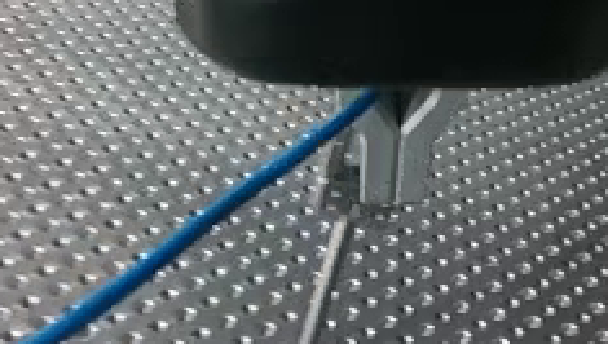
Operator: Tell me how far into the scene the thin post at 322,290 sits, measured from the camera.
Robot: The camera is 33.0cm from the thin post at 322,290.
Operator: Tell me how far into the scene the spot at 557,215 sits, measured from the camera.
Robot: The camera is 49.5cm from the spot at 557,215.
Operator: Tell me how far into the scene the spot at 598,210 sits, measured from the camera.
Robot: The camera is 50.8cm from the spot at 598,210.
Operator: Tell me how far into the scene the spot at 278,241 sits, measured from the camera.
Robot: The camera is 43.5cm from the spot at 278,241.
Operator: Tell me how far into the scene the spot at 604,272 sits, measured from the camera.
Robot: The camera is 46.3cm from the spot at 604,272.
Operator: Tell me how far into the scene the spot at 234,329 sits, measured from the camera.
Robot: The camera is 38.2cm from the spot at 234,329.
